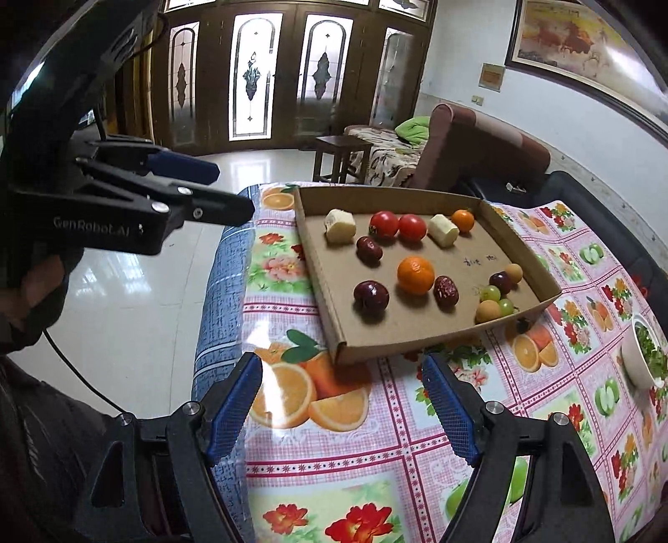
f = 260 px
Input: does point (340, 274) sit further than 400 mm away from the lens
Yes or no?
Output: No
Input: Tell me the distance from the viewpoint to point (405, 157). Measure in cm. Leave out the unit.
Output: 172.2
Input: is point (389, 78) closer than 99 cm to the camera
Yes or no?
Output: No
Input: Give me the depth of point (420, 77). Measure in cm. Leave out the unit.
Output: 231.1
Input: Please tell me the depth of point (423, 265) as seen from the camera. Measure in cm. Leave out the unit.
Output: 21.9
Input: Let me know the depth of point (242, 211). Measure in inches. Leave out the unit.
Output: 5.2
